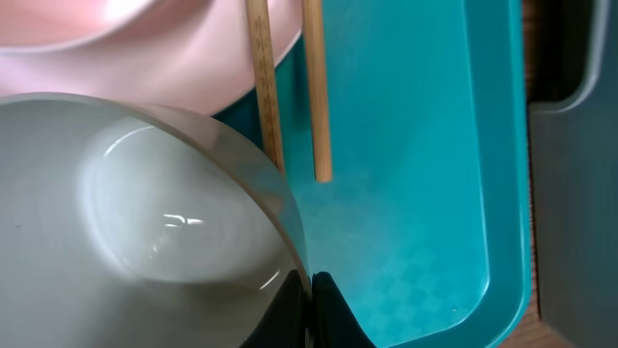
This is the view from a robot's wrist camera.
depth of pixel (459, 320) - 19.8 cm
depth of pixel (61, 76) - 12.7 cm
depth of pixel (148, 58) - 13.1 cm
